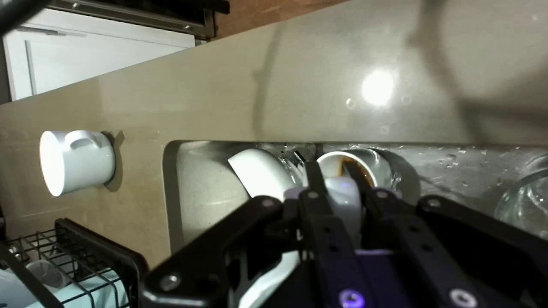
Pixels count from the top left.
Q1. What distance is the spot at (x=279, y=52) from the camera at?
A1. Looks like 24.8 cm.

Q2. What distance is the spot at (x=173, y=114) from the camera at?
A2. Looks like 35.4 cm.

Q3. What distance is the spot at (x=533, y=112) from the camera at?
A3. Looks like 15.5 cm.

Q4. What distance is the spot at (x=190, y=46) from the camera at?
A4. Looks like 157.1 cm.

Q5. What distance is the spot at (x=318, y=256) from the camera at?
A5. Looks like 8.6 cm.

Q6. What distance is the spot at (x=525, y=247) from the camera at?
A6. Looks like 9.6 cm.

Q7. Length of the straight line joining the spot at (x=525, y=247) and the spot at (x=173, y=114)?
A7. I get 33.0 cm.

